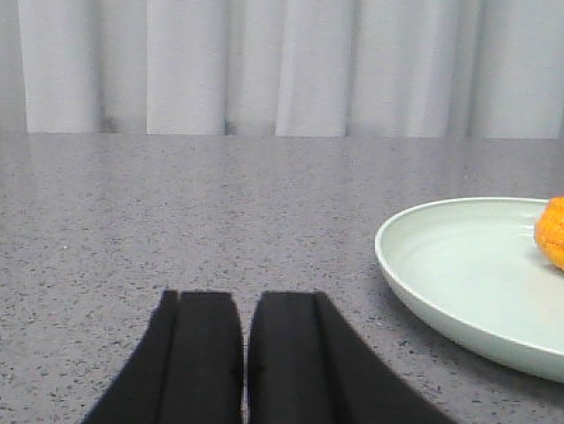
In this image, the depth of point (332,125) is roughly 70.4cm.
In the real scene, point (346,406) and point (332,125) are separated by 63.8cm, point to point.
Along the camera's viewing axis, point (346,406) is 8.0cm out.
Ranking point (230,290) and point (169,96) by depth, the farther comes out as point (169,96).
